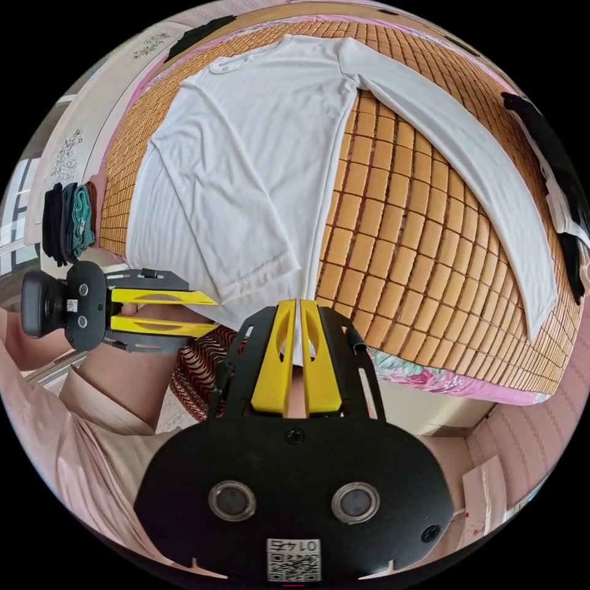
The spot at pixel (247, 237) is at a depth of 207 mm.
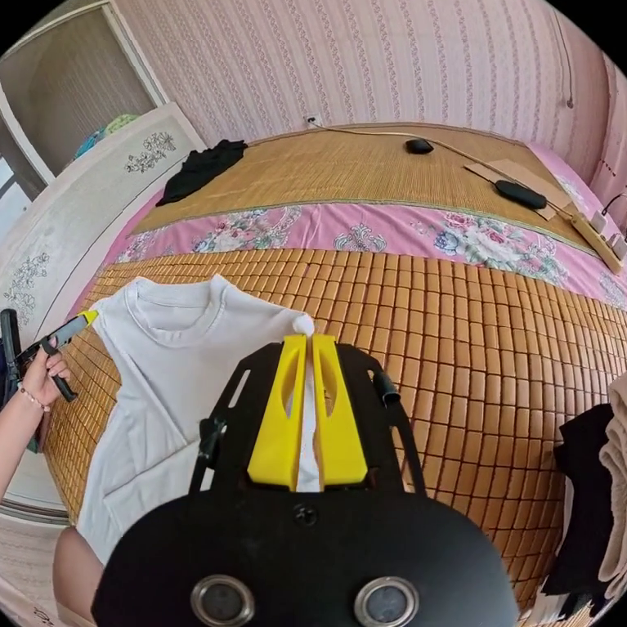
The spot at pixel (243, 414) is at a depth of 71 mm.
